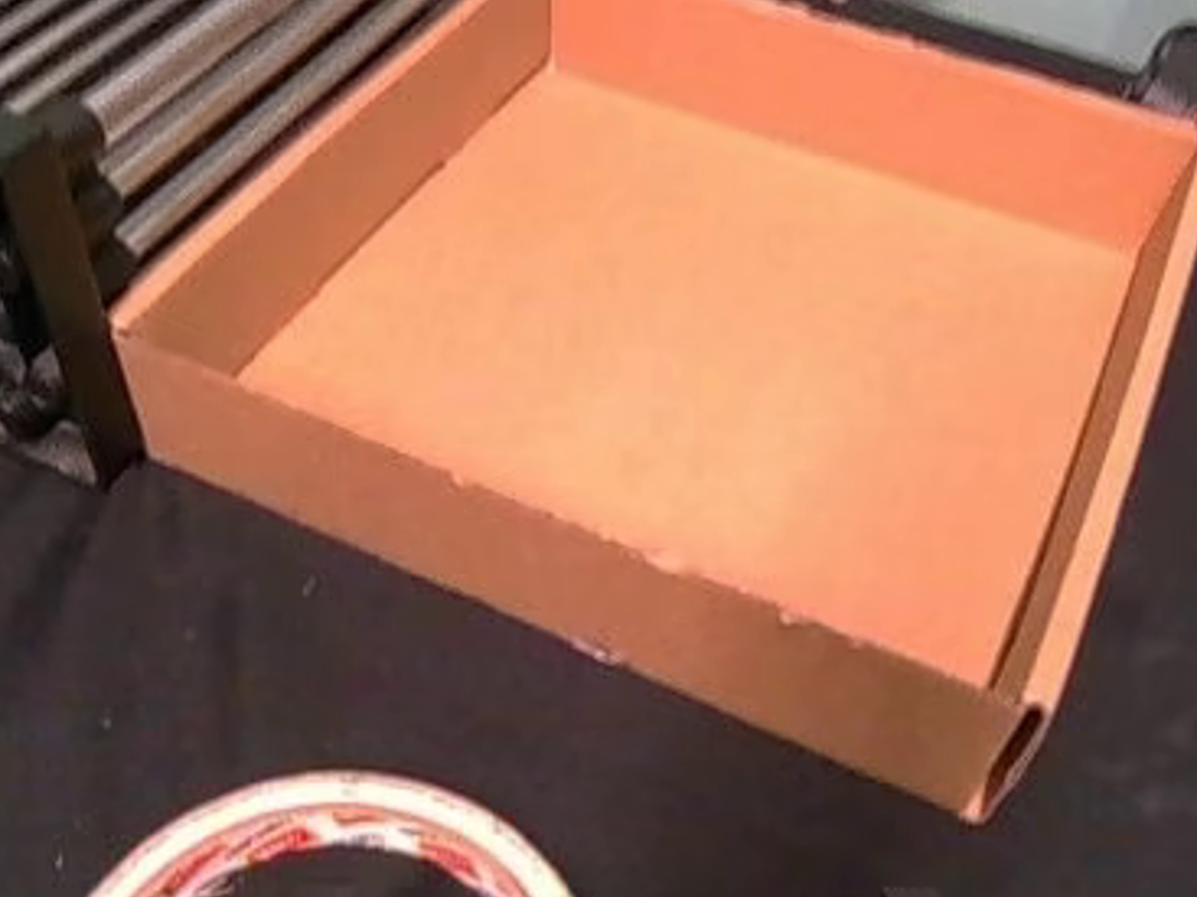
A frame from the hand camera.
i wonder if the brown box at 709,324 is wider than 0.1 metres yes
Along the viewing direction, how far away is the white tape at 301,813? 9.1 inches, roughly.
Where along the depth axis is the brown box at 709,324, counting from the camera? Depth: 13.0 inches.
